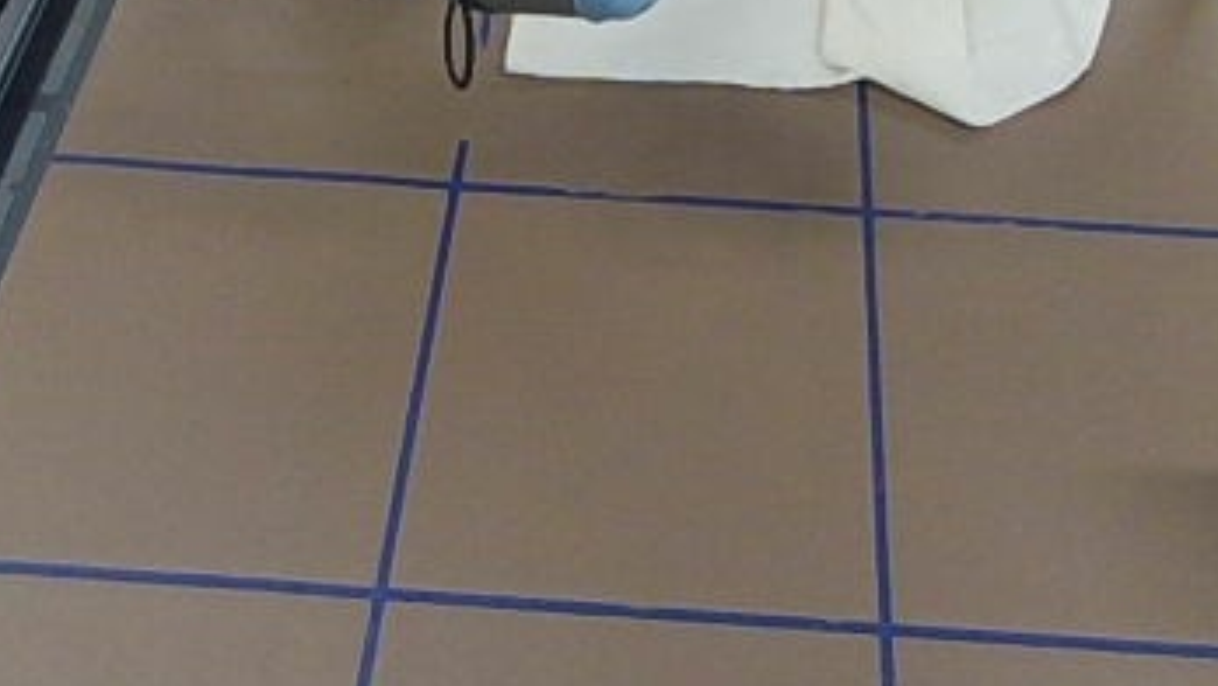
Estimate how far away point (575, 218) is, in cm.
123.5
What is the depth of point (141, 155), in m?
1.274
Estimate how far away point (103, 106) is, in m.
1.312
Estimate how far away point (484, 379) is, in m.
1.140
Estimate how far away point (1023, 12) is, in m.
1.395
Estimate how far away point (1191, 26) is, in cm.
139.0
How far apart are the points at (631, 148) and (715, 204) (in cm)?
10.8
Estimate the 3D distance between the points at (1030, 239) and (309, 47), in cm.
75.8
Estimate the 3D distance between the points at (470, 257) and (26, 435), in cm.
41.1
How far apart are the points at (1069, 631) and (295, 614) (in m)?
0.606
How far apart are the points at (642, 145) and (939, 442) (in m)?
0.412
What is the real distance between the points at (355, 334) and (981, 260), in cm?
58.3
